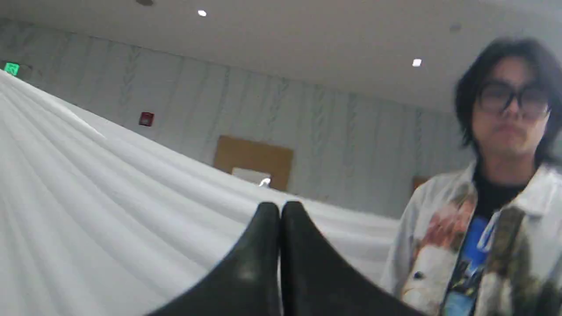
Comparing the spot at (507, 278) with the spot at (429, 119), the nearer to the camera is the spot at (507, 278).
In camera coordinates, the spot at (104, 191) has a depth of 109 centimeters.
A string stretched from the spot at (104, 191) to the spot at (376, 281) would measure 83 centimeters.
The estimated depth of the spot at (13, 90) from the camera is 110 centimeters.
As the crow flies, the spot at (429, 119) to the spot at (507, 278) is 404 centimeters.
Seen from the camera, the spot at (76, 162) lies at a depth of 109 centimeters.
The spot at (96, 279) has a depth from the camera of 104 centimeters.
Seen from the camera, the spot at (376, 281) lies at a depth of 119 centimeters.
